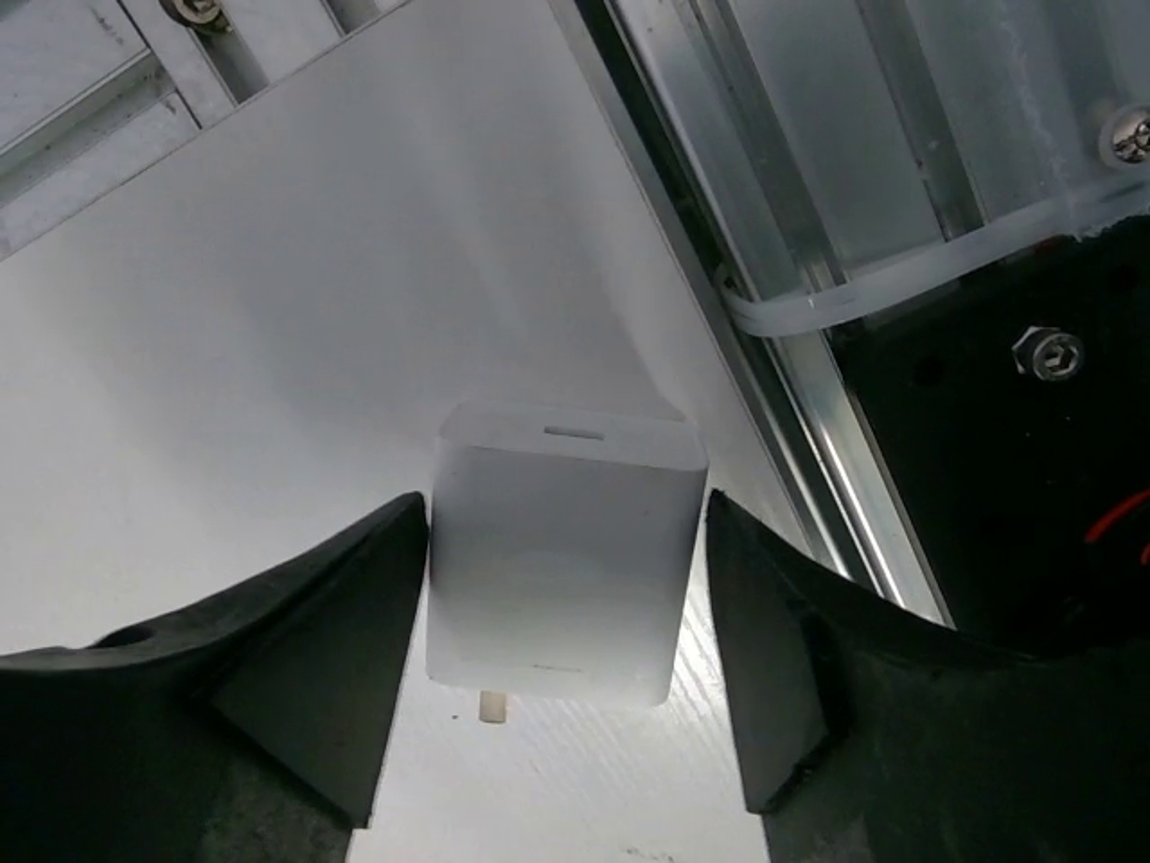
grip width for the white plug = 5.1 centimetres
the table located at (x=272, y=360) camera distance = 16.3 centimetres
